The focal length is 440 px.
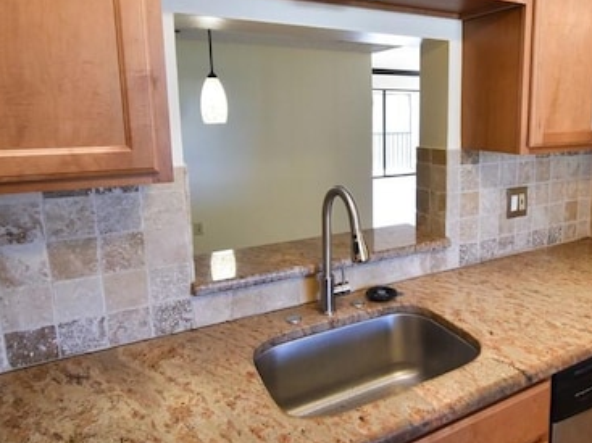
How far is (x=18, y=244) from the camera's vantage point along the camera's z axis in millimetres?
1175

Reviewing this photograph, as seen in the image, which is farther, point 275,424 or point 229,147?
point 229,147

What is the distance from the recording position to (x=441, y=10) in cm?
137

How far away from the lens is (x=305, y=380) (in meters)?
1.37

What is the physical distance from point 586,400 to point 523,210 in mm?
820

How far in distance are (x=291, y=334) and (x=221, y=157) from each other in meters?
2.72

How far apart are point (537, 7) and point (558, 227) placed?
1.05 m

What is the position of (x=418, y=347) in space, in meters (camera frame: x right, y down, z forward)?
(0.40, 0.40, 1.41)

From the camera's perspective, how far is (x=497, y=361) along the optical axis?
1052 mm

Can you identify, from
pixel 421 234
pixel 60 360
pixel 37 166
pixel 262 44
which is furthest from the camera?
pixel 262 44

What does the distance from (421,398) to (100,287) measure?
0.84 m

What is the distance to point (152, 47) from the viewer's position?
0.89 metres

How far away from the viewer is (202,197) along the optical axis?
387 centimetres

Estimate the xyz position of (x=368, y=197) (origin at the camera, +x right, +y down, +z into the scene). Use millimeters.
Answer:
(718, -239, 4196)

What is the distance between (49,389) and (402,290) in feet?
3.20

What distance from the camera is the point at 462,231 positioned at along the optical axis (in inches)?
64.6

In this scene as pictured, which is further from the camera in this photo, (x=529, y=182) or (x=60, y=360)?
(x=529, y=182)

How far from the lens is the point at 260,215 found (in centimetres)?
403

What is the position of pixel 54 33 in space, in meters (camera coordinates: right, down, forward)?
(-0.41, -0.34, 0.85)

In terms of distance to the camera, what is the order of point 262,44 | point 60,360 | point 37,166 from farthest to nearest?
1. point 262,44
2. point 60,360
3. point 37,166

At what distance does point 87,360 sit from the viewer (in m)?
1.25

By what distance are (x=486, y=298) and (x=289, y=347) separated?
64 cm

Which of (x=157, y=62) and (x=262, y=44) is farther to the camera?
(x=262, y=44)
